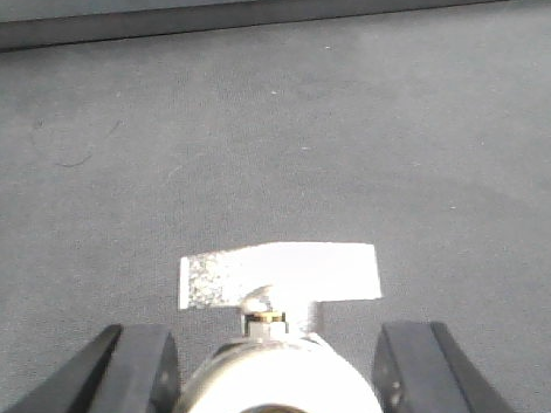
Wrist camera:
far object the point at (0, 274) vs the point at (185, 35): The point at (185, 35).
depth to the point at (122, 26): 84.3 cm.
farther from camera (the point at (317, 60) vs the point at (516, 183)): The point at (317, 60).
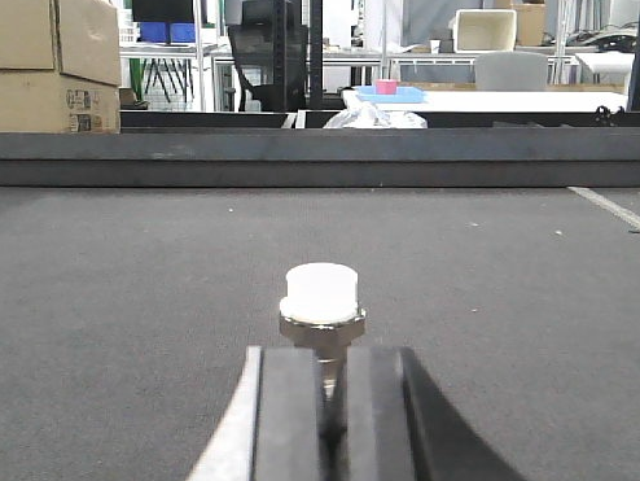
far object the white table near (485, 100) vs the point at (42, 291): The white table near (485, 100).
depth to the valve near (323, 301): 34.6 cm.
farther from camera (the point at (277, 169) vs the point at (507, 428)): The point at (277, 169).
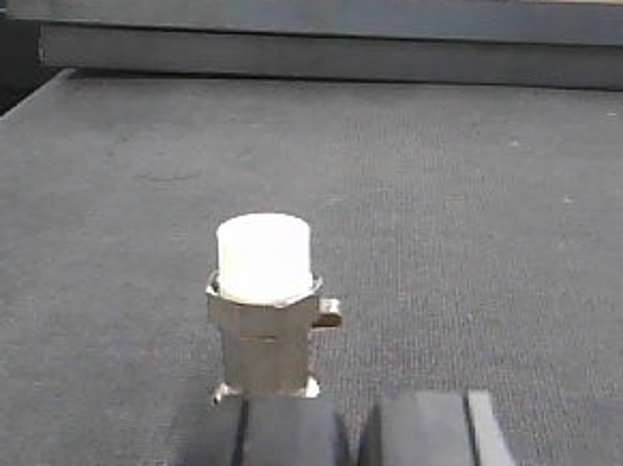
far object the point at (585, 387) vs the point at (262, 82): The point at (262, 82).
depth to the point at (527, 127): 80.4 cm.
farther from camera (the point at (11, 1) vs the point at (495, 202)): The point at (11, 1).
